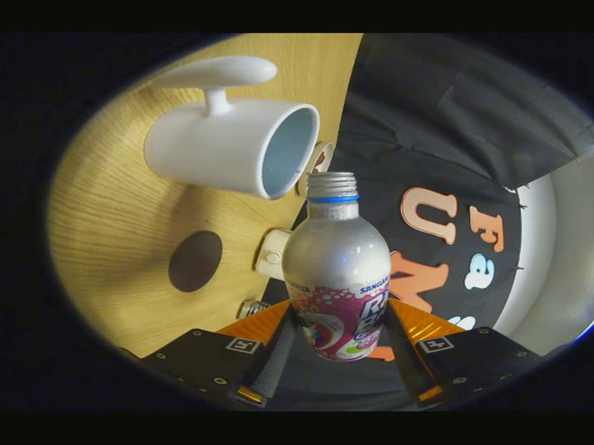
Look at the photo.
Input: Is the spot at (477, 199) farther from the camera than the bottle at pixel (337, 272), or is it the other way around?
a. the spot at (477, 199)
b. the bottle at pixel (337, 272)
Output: a. the spot at (477, 199)
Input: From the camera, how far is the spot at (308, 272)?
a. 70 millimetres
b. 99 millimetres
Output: b. 99 millimetres
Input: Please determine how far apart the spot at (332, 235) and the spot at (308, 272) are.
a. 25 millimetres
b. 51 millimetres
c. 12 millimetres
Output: a. 25 millimetres
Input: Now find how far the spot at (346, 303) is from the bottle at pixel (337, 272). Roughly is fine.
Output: 23 millimetres
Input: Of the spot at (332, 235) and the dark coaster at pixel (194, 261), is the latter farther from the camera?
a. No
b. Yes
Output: b. Yes
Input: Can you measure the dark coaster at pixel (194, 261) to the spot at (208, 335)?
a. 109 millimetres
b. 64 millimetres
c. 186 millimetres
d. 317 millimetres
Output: c. 186 millimetres
